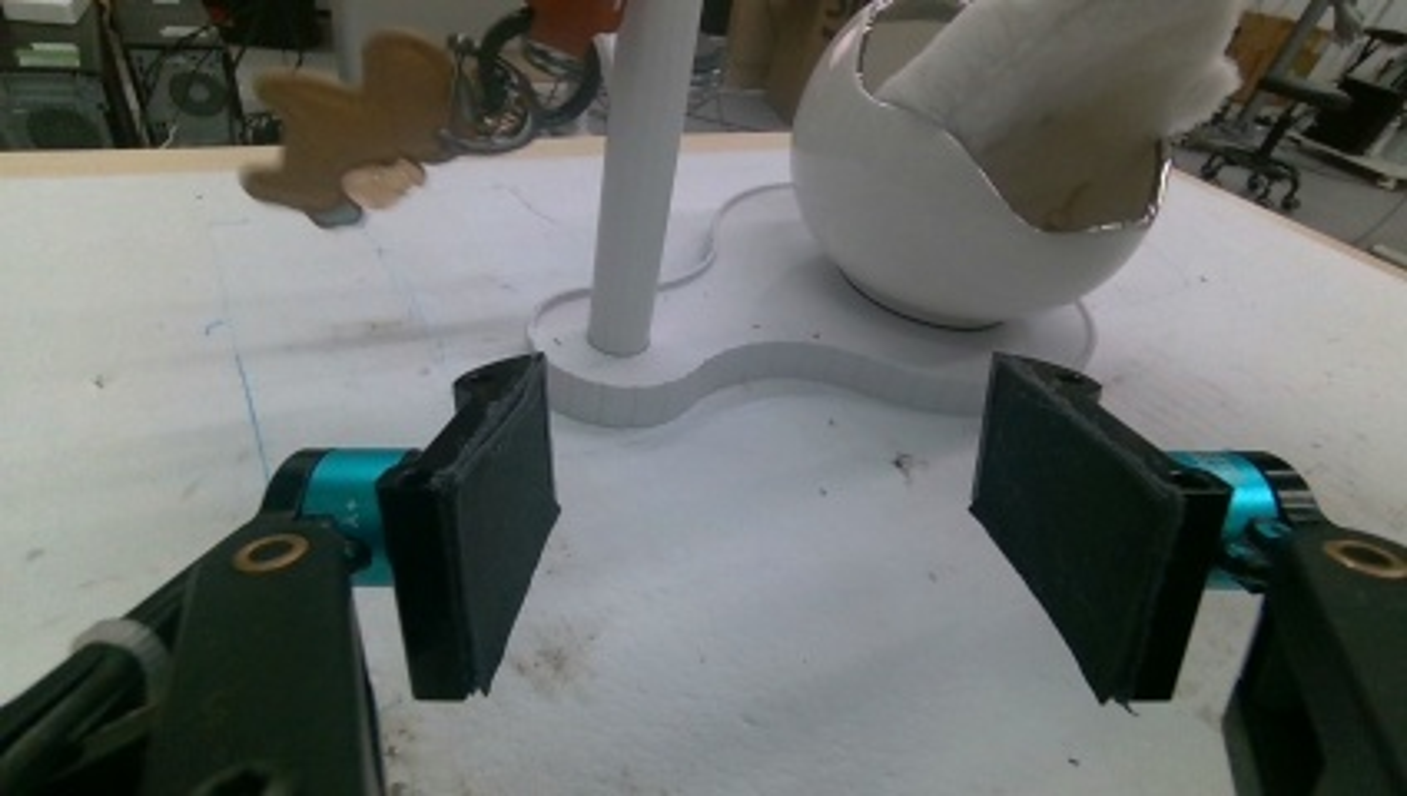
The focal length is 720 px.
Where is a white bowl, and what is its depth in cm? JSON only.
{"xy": [977, 200], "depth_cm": 22.3}
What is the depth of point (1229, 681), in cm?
18.7
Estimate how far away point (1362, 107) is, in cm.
320.6
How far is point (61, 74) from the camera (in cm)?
101.4
